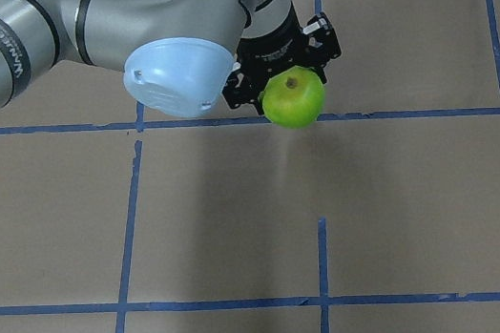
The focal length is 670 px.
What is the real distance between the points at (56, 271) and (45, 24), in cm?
42.2
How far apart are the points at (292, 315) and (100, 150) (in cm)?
33.5
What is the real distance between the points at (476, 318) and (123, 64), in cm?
49.8
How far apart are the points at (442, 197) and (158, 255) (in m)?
0.359
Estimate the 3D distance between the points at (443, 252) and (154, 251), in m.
0.354
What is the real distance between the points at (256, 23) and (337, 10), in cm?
35.1
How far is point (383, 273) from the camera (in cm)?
79.6
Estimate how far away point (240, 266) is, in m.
0.805
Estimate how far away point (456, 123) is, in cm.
86.9
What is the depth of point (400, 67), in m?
0.910
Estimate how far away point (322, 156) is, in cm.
86.3
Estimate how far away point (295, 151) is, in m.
0.865
